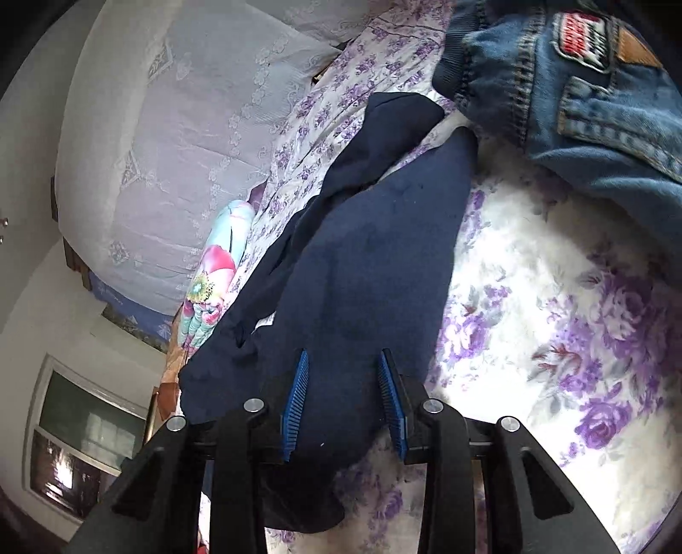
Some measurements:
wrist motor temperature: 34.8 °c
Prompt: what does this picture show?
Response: a gripper with two blue-padded fingers is over a dark navy garment lying on a purple floral sheet, with some denim clothing nearby.

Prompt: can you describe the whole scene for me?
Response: a dark navy garment is stretched out on a white sheet with purple flowers, and a black gripper with blue pads reaches in from the bottom. blue denim with a red patch sits at the upper right, and a rolled-up colorful floral fabric is on the left. behind that there's a pale embroidered fabric, a light wall and a window, all tilted by the camera angle.

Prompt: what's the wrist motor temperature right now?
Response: 34.8 °c

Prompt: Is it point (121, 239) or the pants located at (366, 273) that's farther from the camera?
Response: Point (121, 239) is the farther one.

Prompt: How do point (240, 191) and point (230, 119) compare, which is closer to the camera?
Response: Going with point (230, 119).

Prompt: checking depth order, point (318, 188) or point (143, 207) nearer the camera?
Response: Point (318, 188) is nearer.

